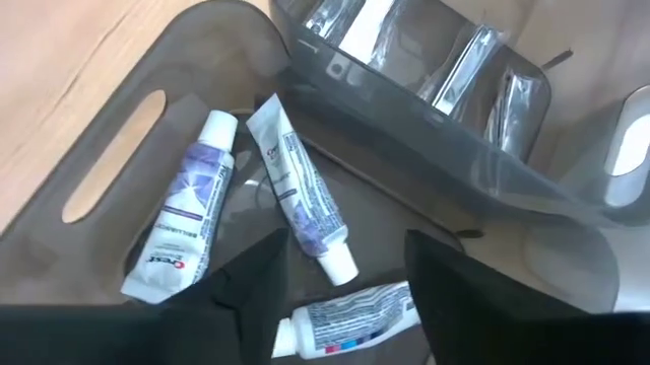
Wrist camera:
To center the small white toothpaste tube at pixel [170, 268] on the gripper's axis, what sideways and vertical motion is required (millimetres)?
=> The gripper should go 84 mm left and 38 mm down.
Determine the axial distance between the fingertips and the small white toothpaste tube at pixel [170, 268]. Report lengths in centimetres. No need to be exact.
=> 4 cm ahead.
